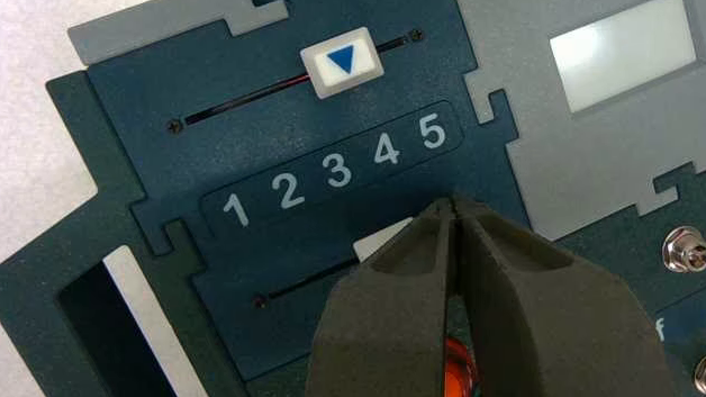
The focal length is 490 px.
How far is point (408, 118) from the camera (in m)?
0.143
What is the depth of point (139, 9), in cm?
12.6
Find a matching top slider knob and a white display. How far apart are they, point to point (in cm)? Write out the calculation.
Matching top slider knob: at (340, 63), depth ≈ 12.2 cm
White display: at (624, 51), depth ≈ 15.6 cm
Offset across the image ≈ 8.6 cm
Depth offset = 15.6 − 12.2 = 3.4 cm
Straight-line distance = √(offset across the image² + depth offset²) = √(8.6² + 3.4²) = 9.2 cm
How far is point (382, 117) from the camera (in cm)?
14.1
